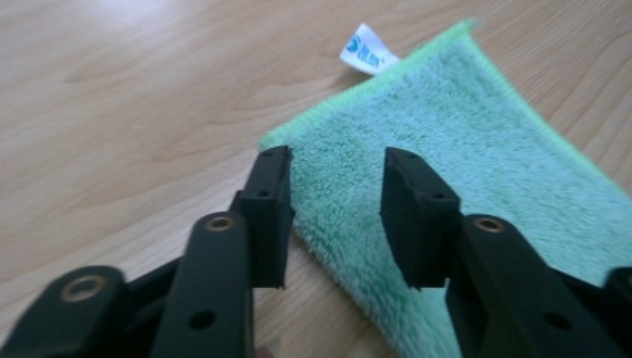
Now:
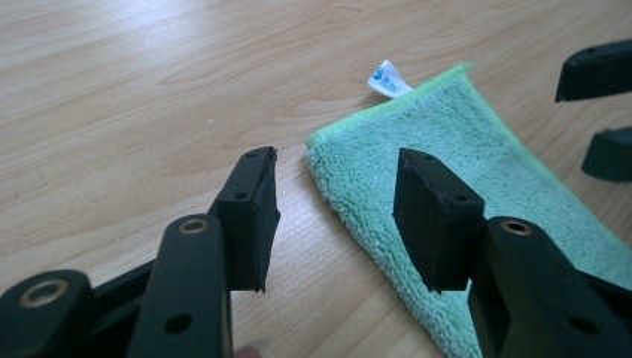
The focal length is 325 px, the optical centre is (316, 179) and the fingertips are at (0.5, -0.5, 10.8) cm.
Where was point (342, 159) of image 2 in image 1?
[305, 168]
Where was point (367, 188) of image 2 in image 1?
[341, 204]
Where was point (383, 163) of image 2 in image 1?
[362, 168]
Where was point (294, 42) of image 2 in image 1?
[246, 11]
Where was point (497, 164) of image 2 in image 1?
[513, 152]
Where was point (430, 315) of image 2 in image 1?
out of view
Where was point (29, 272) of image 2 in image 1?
out of view
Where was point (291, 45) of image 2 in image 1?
[242, 15]
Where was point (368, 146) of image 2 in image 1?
[341, 147]
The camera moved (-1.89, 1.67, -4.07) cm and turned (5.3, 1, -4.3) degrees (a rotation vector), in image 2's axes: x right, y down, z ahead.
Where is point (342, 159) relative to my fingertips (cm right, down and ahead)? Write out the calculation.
In image 1: (305, 168)
Lens distortion: small
Without the rotation = (305, 168) rotated by (-5.3, -1, 4.3) degrees = (299, 197)
Disparity in x = 299 − 342 = -43 px
Pixels from centre = 299 − 316 = -17 px
Depth = (focal length × move right − pixels from centre × move ahead) ÷ disparity = (325 × (-1.89) − (-17) × (-4.07)) ÷ (-43) = (-614.25 − 69.19) ÷ (-43) = -683.44 ÷ (-43) = 15.9 cm
Right of the camera = (x − centre x) × depth ÷ focal length = (342 − 316) × 15.9 ÷ 325 = 1.3 cm
Down from the camera = (y − centre y) × depth ÷ focal length = (159 − 179) × 15.9 ÷ 325 = -1.0 cm
From the fingertips = (right, down, depth) − fingertips = (1.3, -1.0, 15.9) − (0.5, -0.5, 10.8) = (0.8, -0.5, 5.1) cm
Would closing now pinch that exact spot? no
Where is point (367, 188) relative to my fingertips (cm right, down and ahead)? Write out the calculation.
In image 1: (341, 204)
Lens distortion: small
Without the rotation = (341, 204) rotated by (-5.3, -1, 4.3) degrees = (332, 236)
Disparity in y = 236 − 188 = 48 px
Pixels from centre = 236 − 179 = 57 px
Depth = (focal length × move down − pixels from centre × move ahead) ÷ disparity = (325 × 1.67 − 57 × (-4.07)) ÷ 48 = (542.75 − (-231.99)) ÷ 48 = 774.74 ÷ 48 = 16.1 cm
Right of the camera = (x − centre x) × depth ÷ focal length = (367 − 316) × 16.1 ÷ 325 = 2.5 cm
Down from the camera = (y − centre y) × depth ÷ focal length = (188 − 179) × 16.1 ÷ 325 = 0.4 cm
From the fingertips = (right, down, depth) − fingertips = (2.5, 0.4, 16.1) − (0.5, -0.5, 10.8) = (2.0, 0.9, 5.3) cm
Would closing now pinch that exact spot? no
